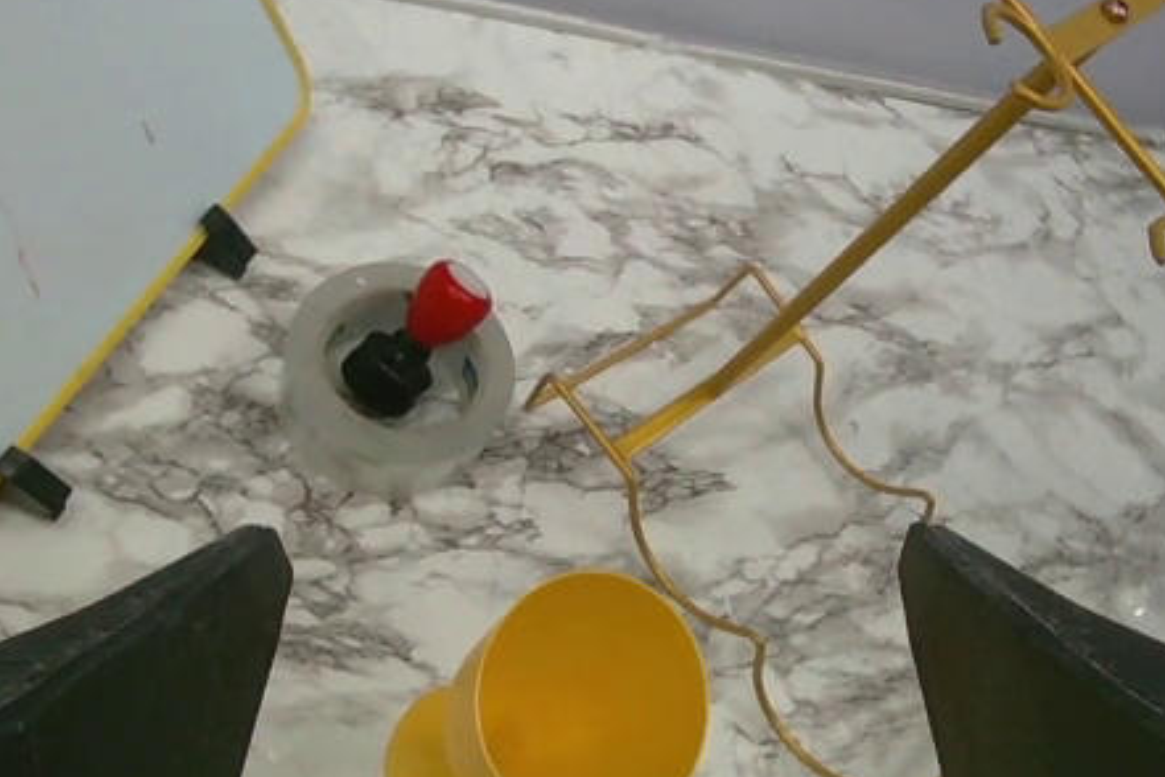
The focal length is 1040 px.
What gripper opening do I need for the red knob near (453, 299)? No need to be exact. It's about 0.04 m across.
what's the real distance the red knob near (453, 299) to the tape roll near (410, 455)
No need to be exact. Roughly 0.08 m.
